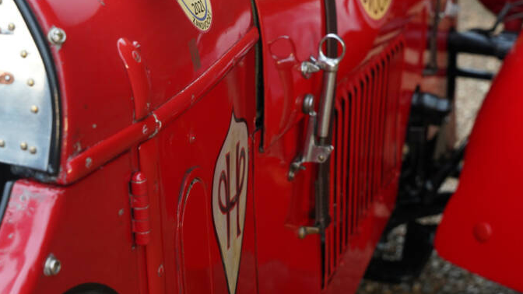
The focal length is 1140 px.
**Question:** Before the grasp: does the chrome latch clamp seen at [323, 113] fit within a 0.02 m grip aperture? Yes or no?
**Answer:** no

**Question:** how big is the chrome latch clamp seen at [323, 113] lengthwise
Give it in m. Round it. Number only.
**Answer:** 0.2

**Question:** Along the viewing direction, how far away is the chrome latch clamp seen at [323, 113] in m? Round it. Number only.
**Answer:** 1.3

